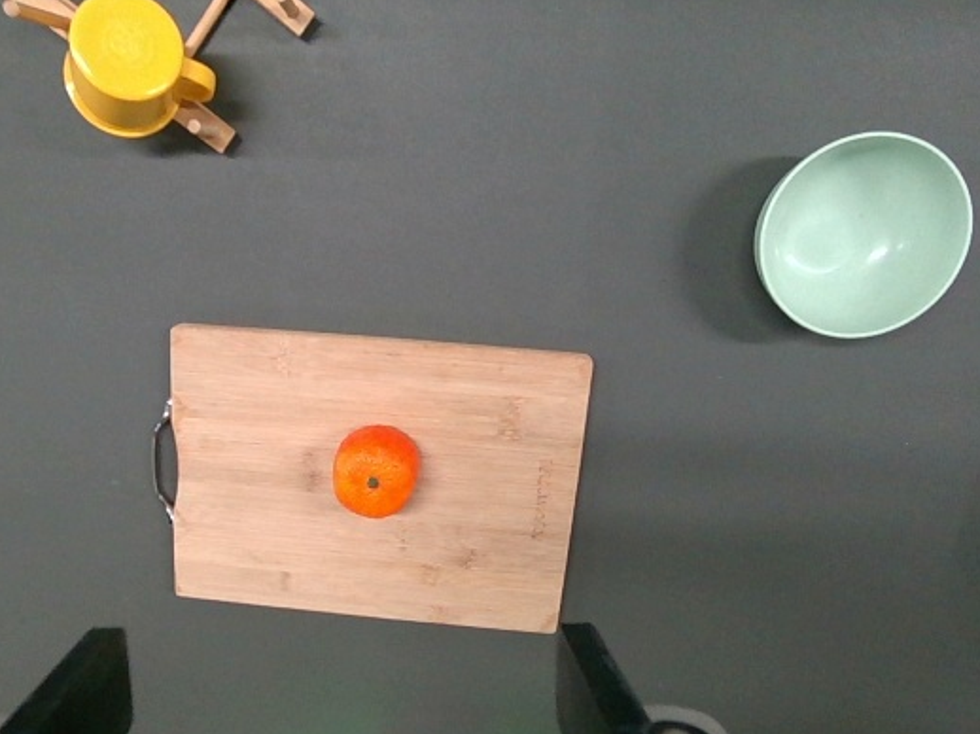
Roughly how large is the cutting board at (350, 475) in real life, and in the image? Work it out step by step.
Physical size ≈ 32.2 cm
Endpoints: (179, 461), (573, 494)
Apparent size = √((573 − 179)² + (494 − 461)²) = 395 px
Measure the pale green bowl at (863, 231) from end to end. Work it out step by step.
Physical size ≈ 13.0 cm
Endpoints: (796, 166), (933, 302)
Apparent size = √((933 − 796)² + (302 − 166)²) = 193 px
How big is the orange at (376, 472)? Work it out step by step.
Physical size ≈ 6.8 cm
Endpoints: (376, 426), (376, 517)
Apparent size = 517 − 426 = 91 px
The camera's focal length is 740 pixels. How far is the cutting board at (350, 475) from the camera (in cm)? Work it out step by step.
Depth = focal length × physical size ÷ apparent size = 740 × 32.2 ÷ 395 = 60.3 cm
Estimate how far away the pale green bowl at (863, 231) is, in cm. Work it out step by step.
Depth = focal length × physical size ÷ apparent size = 740 × 13.0 ÷ 193 = 49.8 cm
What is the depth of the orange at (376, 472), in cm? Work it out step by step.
Depth = focal length × physical size ÷ apparent size = 740 × 6.8 ÷ 91 = 55.3 cm
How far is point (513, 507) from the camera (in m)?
0.59
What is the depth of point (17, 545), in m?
0.65
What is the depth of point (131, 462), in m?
0.62
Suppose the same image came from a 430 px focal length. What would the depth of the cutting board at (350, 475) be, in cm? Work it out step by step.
Depth = focal length × physical size ÷ apparent size = 430 × 32.2 ÷ 395 = 35.1 cm
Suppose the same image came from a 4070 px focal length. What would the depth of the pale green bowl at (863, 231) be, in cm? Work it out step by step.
Depth = focal length × physical size ÷ apparent size = 4070 × 13.0 ÷ 193 = 274.1 cm
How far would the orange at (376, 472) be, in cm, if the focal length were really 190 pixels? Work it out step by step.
Depth = focal length × physical size ÷ apparent size = 190 × 6.8 ÷ 91 = 14.2 cm
